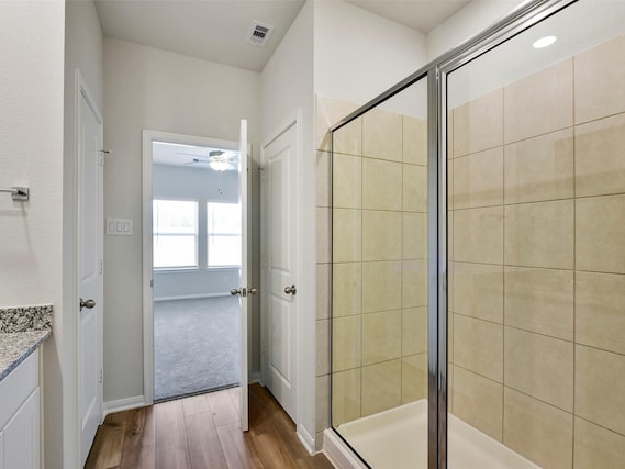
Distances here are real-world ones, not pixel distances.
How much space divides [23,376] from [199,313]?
14.8 feet

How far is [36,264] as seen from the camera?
1.28 m

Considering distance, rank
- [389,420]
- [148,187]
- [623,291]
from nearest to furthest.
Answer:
[623,291]
[389,420]
[148,187]

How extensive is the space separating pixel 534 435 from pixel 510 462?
0.23 m

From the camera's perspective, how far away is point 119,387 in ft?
7.69

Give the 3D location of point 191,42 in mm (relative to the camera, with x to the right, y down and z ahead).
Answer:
(-909, -1447, 2405)

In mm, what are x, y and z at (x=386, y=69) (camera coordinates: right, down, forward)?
(501, -1118, 2156)

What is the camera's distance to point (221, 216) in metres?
6.88

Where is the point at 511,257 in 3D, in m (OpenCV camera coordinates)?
(1.01, 0.12, 1.61)

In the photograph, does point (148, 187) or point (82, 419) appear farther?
point (148, 187)

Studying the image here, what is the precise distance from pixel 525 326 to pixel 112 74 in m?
3.12

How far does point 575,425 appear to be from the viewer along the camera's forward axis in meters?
1.40

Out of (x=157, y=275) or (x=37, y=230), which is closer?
(x=37, y=230)

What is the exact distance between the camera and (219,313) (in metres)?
5.46

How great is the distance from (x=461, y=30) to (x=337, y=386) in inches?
93.9

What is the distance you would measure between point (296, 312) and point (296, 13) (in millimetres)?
1978

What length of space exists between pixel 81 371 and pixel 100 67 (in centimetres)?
195

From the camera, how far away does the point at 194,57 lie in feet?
8.55

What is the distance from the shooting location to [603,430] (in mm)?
1303

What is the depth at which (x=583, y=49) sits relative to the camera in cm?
132

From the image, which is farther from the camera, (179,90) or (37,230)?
(179,90)

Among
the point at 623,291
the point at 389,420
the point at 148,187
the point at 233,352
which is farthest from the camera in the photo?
the point at 233,352

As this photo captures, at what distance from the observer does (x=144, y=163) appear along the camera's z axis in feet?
8.00
